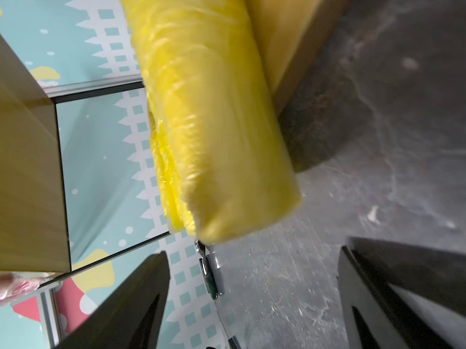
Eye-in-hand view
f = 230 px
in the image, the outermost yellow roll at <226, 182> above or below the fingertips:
Above.
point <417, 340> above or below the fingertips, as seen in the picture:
Below.
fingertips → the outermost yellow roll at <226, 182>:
4.1 centimeters.
